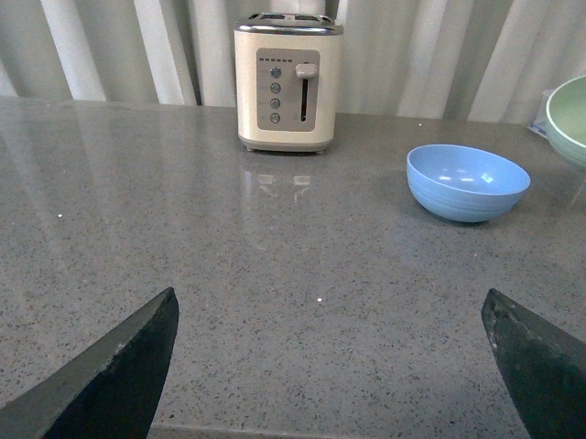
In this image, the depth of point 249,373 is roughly 10 inches.
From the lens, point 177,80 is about 30 inches away.
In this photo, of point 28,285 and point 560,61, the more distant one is point 560,61.
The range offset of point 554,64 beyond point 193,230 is 13 inches.
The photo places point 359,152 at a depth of 23 inches.
